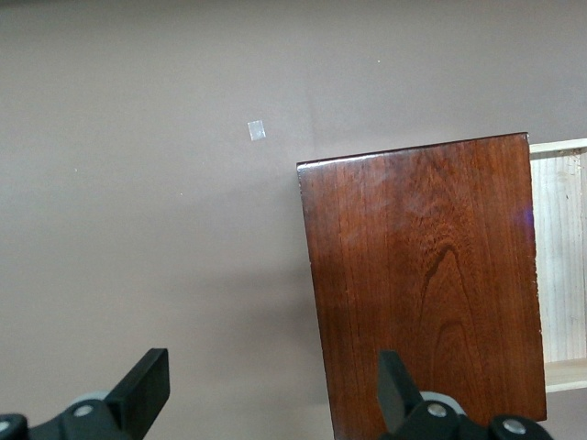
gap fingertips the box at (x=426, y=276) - 28.5 centimeters.
